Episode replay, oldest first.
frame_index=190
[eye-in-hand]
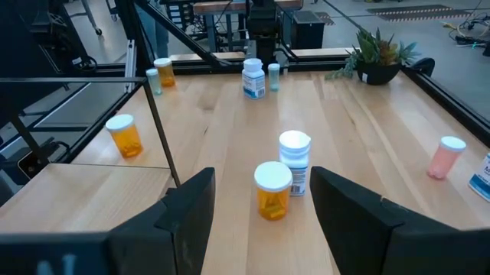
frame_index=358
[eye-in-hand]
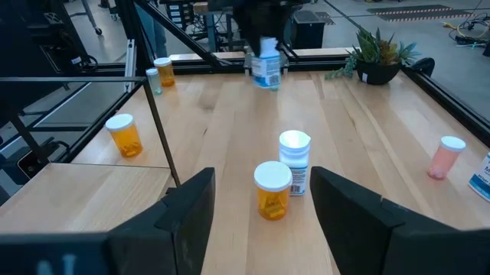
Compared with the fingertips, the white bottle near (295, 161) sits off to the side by 5.3 cm right.
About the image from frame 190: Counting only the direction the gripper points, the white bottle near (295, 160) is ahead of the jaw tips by 18.8 cm.
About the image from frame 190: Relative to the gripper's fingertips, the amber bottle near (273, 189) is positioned 2.1 cm right, 9.8 cm down and 14.6 cm forward.
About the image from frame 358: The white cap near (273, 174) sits 18.8 cm from the gripper's fingertips.
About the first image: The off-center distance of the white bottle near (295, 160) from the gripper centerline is 5.2 cm right.
